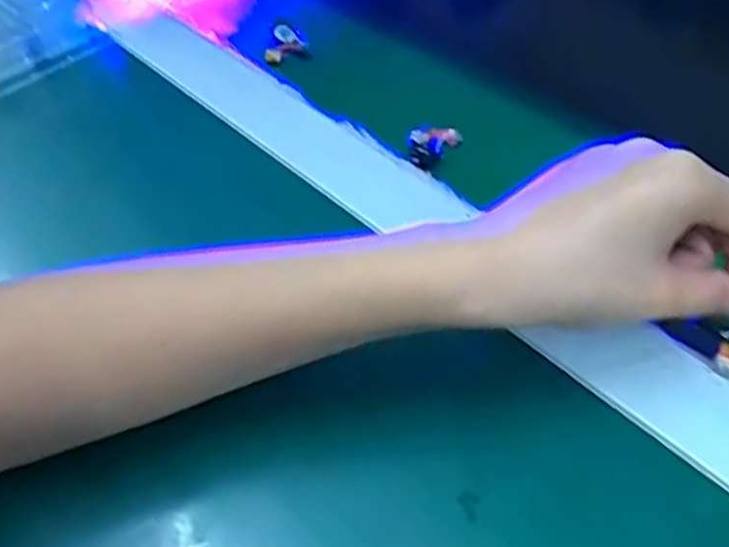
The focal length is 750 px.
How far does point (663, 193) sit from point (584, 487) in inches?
3.87

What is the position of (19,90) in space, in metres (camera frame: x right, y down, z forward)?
(-0.199, -0.106, 0.433)

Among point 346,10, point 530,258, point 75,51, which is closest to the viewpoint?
point 530,258

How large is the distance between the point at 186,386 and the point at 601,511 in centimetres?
14.3

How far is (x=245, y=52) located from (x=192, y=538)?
40.6 cm

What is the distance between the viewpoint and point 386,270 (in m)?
0.243

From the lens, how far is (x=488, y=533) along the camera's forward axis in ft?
0.788

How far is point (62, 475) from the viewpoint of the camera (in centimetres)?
25.8

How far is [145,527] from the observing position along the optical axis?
24.6 centimetres

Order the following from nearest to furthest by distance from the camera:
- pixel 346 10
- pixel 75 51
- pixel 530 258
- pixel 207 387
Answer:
pixel 530 258, pixel 207 387, pixel 75 51, pixel 346 10

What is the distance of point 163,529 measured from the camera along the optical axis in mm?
244

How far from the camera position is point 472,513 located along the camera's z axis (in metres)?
0.244

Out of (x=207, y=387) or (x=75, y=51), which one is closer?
(x=207, y=387)

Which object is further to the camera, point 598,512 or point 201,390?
point 201,390

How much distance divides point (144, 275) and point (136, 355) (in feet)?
0.087

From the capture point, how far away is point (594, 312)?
24.6 cm

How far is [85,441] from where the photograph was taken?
0.848 ft

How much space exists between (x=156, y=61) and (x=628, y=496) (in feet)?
1.354

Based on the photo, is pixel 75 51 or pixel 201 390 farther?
pixel 75 51

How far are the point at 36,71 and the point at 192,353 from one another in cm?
27.2

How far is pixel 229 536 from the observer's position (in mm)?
240

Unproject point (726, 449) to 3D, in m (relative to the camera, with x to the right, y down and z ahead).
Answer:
(0.121, 0.059, 0.249)

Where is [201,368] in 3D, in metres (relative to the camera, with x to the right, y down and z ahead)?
(-0.055, 0.032, 0.254)
